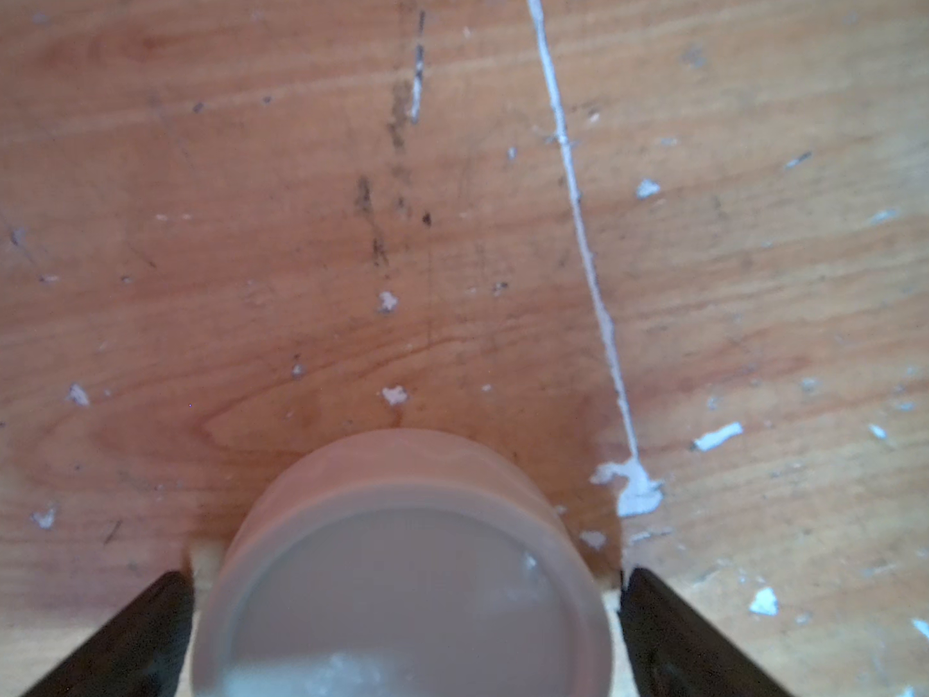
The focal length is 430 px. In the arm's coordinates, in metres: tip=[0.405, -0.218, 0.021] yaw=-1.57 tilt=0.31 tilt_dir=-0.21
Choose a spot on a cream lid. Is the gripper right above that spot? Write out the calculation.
Cream lid: at (401, 616)
Going straight down, the gripper lands at: (401, 592)
Error right in the image ≈ -0.001 m
Error up in the image ≈ 0.008 m (measured in the arm's xy plane; from this camera angle, the point appears below the landing spot)
Image right, in the arm's axes = (cos(yaw), sin(yaw)) = (cos(-1.57), sin(-1.57)) = (0.001, -1.000)
Image up, in the arm's axes = (-sin(yaw), cos(yaw)) = (1.000, 0.001)
Move = error right × image right + error up × image up = -0.001 × (0.001, -1.000) + 0.008 × (1.000, 0.001) = (0.008, 0.001) m
New position = tip + move = (0.405, -0.218) + (0.008, 0.001) = (0.413, -0.217) m
Distance to move = √(0.008² + 0.001²) = 0.008 m
Lined up (within 0.02 m)? 0.008 < 0.02, so yes
